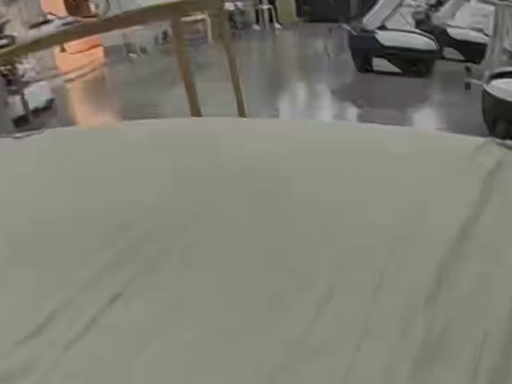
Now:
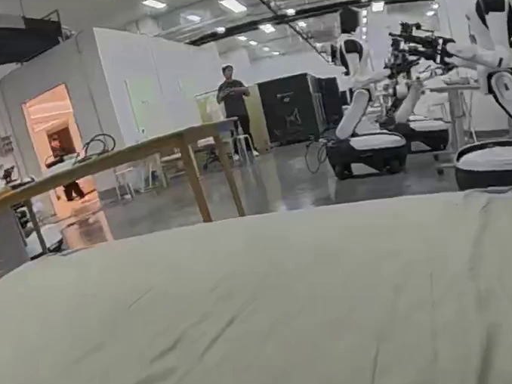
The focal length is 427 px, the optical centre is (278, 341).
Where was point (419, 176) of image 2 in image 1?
[444, 86]
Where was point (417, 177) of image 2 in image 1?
[441, 86]
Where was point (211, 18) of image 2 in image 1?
out of view
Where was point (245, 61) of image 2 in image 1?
out of view
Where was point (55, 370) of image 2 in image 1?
out of view
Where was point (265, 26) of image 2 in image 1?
out of view
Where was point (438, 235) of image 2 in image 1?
[418, 204]
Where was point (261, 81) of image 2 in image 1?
out of view
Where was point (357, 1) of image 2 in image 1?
out of view
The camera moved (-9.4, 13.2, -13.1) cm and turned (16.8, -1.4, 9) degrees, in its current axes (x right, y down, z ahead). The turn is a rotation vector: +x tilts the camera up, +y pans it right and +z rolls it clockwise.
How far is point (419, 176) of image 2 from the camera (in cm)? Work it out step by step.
Same point in image 1: (444, 86)
Lens distortion: too large to triangulate
Depth by eye: about 336.0 cm
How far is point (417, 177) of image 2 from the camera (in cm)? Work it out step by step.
Same point in image 1: (441, 86)
Lens distortion: too large to triangulate
Depth by eye: about 333.8 cm
